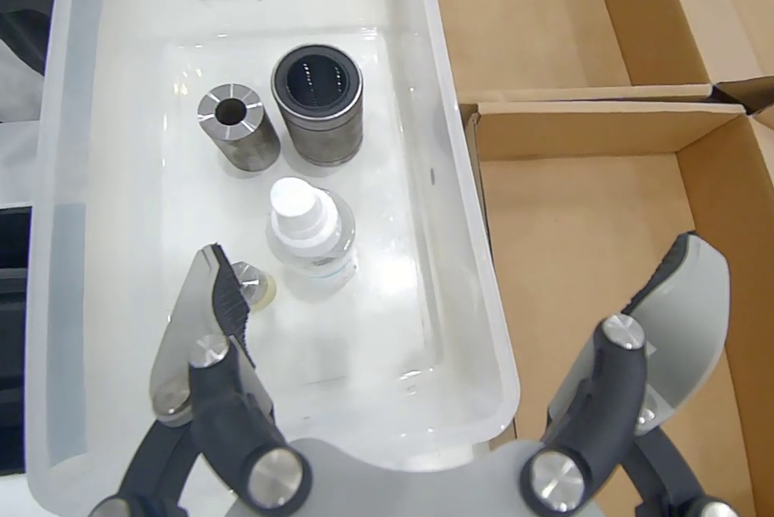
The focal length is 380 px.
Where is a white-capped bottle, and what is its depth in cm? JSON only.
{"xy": [309, 237], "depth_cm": 14.4}
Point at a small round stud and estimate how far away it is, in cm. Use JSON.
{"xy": [255, 288], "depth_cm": 21.2}
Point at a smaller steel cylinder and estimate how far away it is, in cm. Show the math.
Position in the image: (237, 131)
Endpoints: (211, 89), (272, 164)
Apparent size = √((272 − 211)² + (164 − 89)²) = 97 px
True size ≈ 5.9 cm
Depth = focal length × true size ÷ apparent size = 380 × 5.9 ÷ 97 = 23.1 cm
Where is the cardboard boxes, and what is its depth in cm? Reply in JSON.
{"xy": [573, 190], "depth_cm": 29.8}
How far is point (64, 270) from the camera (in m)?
0.155
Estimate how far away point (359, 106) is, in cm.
22.1
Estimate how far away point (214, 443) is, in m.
0.068
